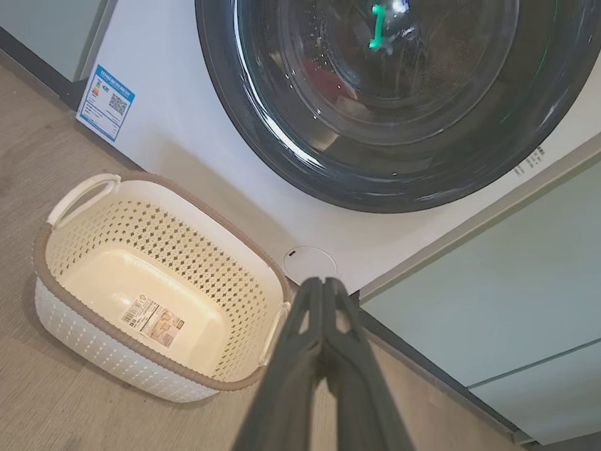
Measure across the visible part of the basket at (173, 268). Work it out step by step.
Actual span ≈ 25.7 cm
Endpoints: (104, 370), (212, 211)
Span in the image = √((212 − 104)² + (370 − 211)²) = 192 px
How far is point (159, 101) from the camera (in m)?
0.57
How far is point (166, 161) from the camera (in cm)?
63.9
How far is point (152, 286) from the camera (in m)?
0.57
